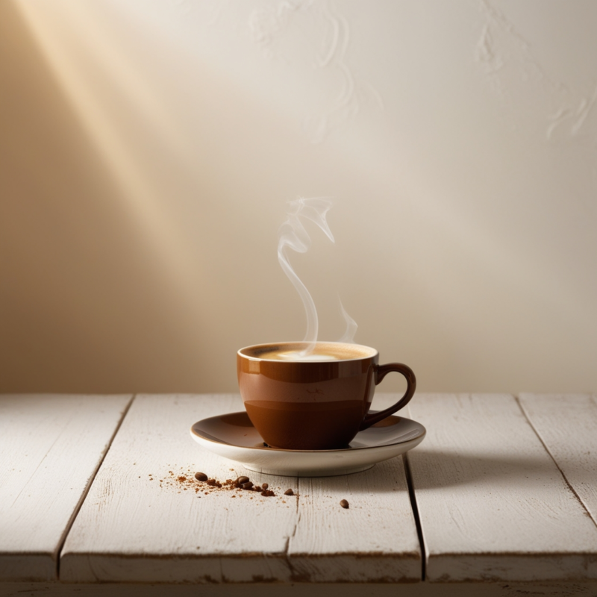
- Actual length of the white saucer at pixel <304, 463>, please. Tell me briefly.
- around 14 centimetres
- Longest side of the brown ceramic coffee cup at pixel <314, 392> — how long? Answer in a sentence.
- That's around 11 centimetres.
